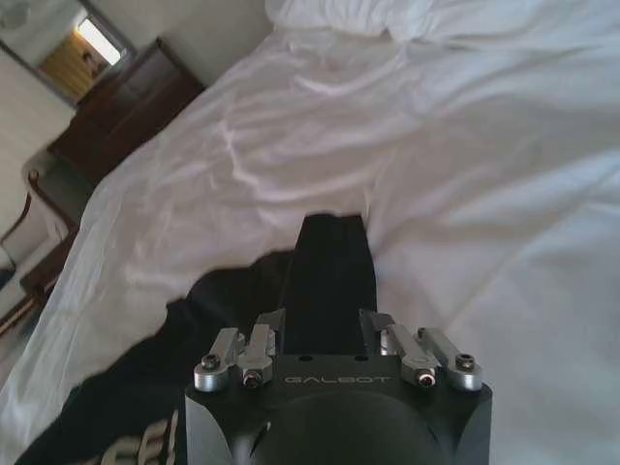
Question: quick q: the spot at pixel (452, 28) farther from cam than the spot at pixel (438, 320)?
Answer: Yes.

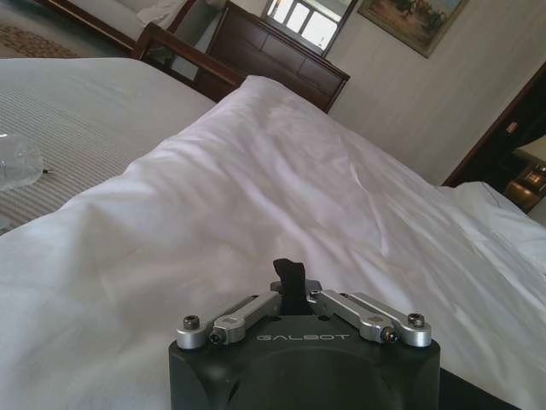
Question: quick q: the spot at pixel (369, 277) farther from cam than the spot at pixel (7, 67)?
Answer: No.

